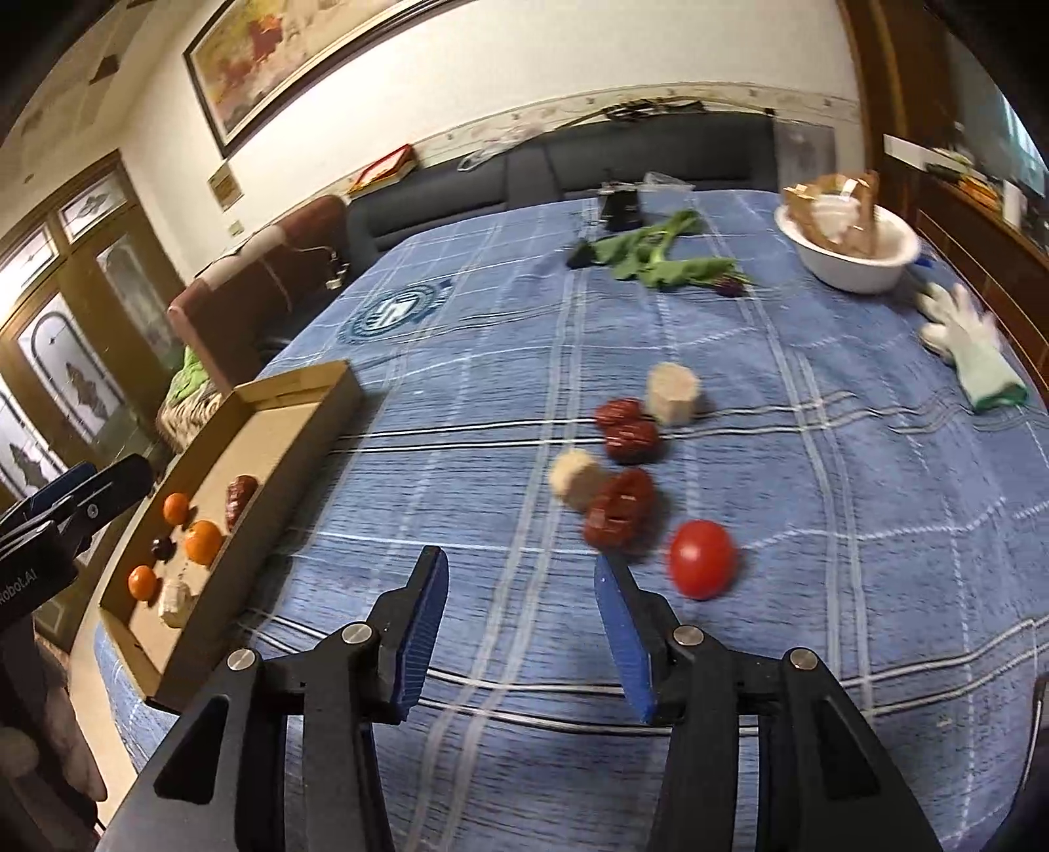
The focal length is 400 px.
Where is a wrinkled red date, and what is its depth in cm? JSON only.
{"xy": [617, 513], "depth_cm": 16.5}
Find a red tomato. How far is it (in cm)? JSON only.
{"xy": [701, 560], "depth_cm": 13.9}
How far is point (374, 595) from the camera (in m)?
0.193
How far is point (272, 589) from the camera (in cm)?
21.2
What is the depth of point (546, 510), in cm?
20.2
